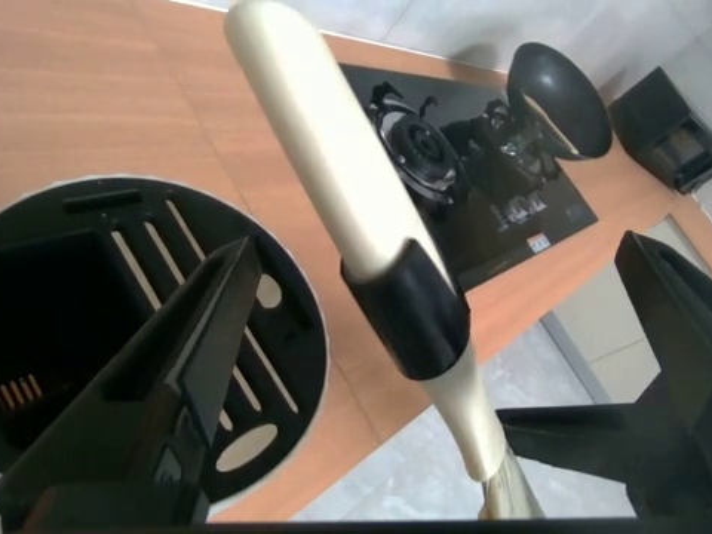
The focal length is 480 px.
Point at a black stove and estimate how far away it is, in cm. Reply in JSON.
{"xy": [436, 149], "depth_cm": 74.9}
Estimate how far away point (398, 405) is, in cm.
52.4
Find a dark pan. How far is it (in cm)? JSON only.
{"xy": [562, 97], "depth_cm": 120.4}
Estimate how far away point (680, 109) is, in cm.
176.9
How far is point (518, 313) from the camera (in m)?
0.805
